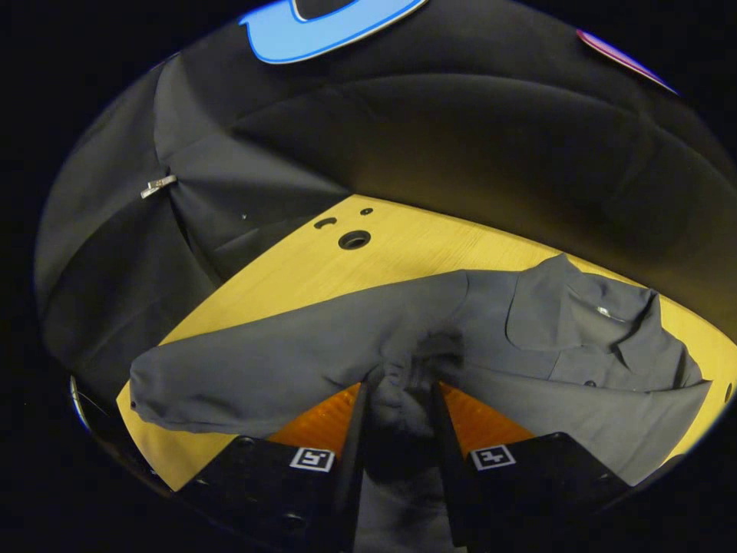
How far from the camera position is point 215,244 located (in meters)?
0.632

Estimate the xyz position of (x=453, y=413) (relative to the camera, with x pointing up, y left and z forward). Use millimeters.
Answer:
(-79, -41, 102)

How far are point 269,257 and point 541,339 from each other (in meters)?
0.428

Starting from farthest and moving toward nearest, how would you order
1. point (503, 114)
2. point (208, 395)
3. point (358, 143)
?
point (358, 143)
point (208, 395)
point (503, 114)

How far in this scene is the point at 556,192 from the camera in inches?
7.98

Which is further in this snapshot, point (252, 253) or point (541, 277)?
point (252, 253)

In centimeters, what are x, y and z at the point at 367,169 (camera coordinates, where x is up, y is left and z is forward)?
(21.0, 0.6, 39.3)

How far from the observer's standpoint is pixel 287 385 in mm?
214

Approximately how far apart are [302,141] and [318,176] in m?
0.103

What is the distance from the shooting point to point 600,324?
0.177 metres

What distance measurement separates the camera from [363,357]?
0.733ft

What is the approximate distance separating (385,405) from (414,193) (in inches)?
14.07

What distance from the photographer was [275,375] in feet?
0.741

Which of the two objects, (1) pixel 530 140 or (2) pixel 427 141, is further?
(2) pixel 427 141

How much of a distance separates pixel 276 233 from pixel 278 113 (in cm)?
34.8

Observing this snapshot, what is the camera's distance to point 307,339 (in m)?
0.252

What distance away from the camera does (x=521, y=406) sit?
0.152 metres

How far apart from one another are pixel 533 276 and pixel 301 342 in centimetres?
28.0

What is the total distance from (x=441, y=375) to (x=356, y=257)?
22.5cm

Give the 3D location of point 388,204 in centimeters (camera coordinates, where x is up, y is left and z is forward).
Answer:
(15.8, -3.6, 46.0)

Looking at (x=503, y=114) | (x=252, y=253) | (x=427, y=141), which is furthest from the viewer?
(x=252, y=253)

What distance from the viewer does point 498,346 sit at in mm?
203

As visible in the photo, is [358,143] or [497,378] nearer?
[497,378]
